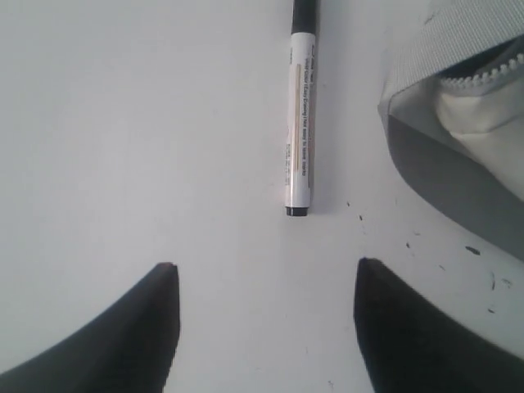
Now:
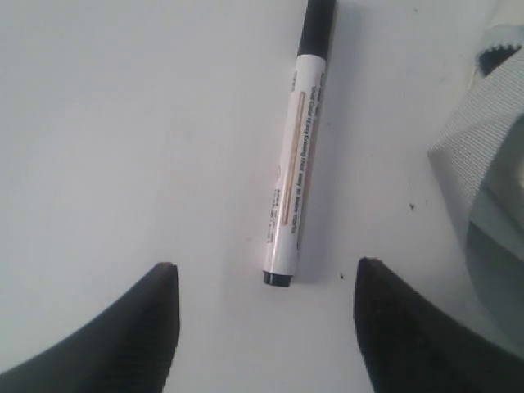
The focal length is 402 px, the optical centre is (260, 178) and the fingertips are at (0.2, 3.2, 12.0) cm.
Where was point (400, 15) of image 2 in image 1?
out of view
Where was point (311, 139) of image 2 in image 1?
[310, 101]
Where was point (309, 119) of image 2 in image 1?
[306, 85]
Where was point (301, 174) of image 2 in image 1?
[305, 130]
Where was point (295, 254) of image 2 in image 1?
[308, 191]
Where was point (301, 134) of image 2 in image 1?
[301, 98]
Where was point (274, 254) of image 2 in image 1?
[292, 193]
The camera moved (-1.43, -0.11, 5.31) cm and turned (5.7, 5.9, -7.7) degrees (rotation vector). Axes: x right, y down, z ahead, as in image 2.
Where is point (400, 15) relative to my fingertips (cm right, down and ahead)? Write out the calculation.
Match in image 1: out of view, so can't triangulate
Depth ≈ 20.1 cm
Right of the camera = (x - centre x) * depth / focal length = (400 - 260) * 20.1 / 402 = 7.0 cm
Down from the camera = (y - centre y) * depth / focal length = (15 - 178) * 20.1 / 402 = -8.2 cm
From the fingertips = (right, down, depth) - fingertips = (7.0, -8.2, 20.1) - (0.2, 3.2, 12.0) = (6.8, -11.4, 8.1) cm
Would closing now pinch that exact spot? no
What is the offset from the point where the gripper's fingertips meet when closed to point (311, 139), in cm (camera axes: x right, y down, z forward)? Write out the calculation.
Match in image 1: (310, 101)
Lens distortion: small
With the camera's turn undone = (310, 101) rotated by (-5.7, -5.9, 7.7) degrees = (275, 147)
Shift in x = 275 - 311 = -36 px
Pixels from centre = 275 - 260 = 15 px
Depth = (focal length * move right - pixels from centre * move ahead) / shift = (402 * (-1.43) - 15 * 5.31) / (-36) = (-574.86 - 79.65) / (-36) = -654.51 / (-36) = 18.2 cm
Right of the camera = (x - centre x) * depth / focal length = (311 - 260) * 18.2 / 402 = 2.3 cm
Down from the camera = (y - centre y) * depth / focal length = (139 - 178) * 18.2 / 402 = -1.8 cm
From the fingertips = (right, down, depth) - fingertips = (2.3, -1.8, 18.2) - (0.2, 3.2, 12.0) = (2.1, -5.0, 6.2) cm
Would closing now pinch that exact spot? no
